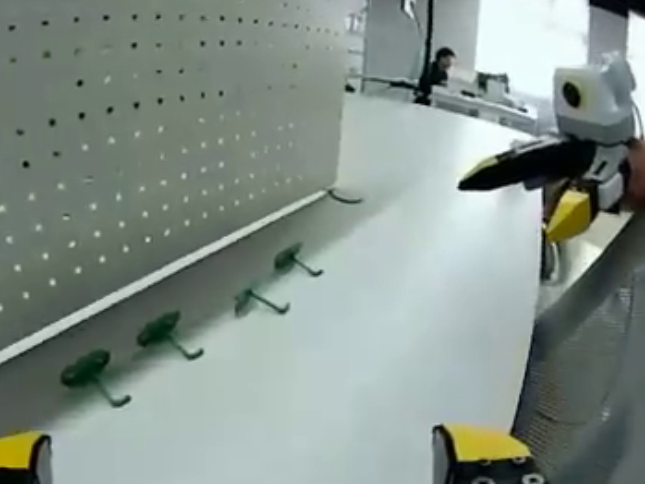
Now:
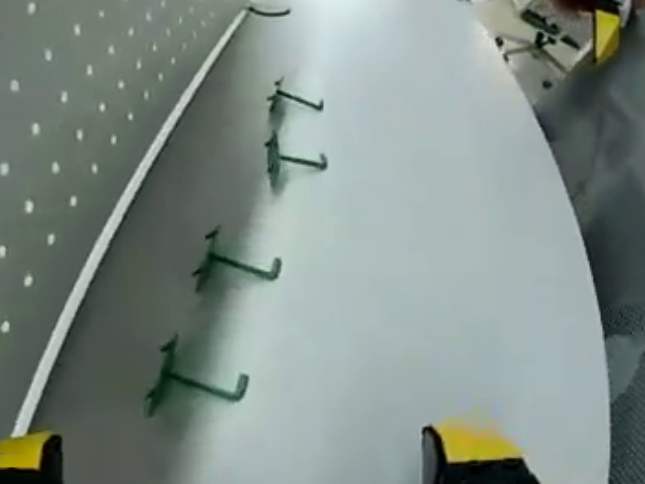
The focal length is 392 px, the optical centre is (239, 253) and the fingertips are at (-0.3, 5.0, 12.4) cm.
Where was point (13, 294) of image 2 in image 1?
[12, 296]
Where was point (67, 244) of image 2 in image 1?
[63, 293]
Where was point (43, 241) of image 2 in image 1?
[46, 280]
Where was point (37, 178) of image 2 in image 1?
[56, 243]
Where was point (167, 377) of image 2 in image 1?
[89, 375]
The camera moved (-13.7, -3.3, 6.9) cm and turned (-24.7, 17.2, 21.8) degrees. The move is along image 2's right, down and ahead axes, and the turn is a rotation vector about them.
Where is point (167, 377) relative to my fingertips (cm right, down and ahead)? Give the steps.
Same point in image 1: (89, 375)
Lens distortion: large, but it mostly cancels out here
Without the rotation = (89, 375) rotated by (24.7, -17.2, -21.8) degrees = (-16, 284)
Parallax in x = -16 - 167 = -183 px
Pixels from centre = -16 - 239 = -255 px
Depth = (focal length · move right - pixels from centre · move ahead) / parallax = (392 · (-13.7) - (-255) · 6.9) / (-183) = (-5370.4 - (-1759.5)) / (-183) = -3610.9 / (-183) = 19.7 cm
Right of the camera ≈ -3.8 cm
Down from the camera ≈ 6.5 cm
From the fingertips = (right, down, depth) - fingertips = (-3.8, 6.5, 19.7) - (-0.3, 5.0, 12.4) = (-3.5, 1.5, 7.3) cm
Between the fingers? no
